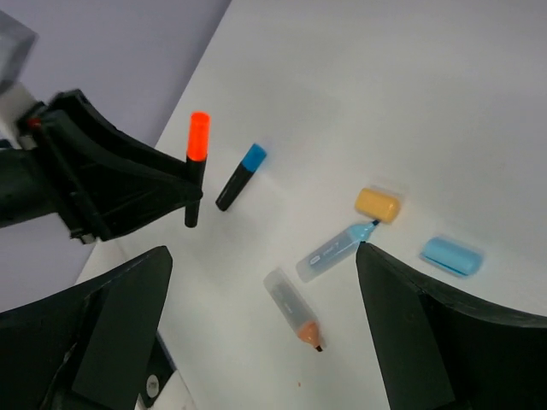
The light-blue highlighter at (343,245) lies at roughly 34.2 centimetres from the camera.
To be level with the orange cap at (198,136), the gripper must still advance 13.4 centimetres.
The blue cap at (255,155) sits 32.2 centimetres from the gripper's fingertips.
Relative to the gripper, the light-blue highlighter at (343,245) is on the right.
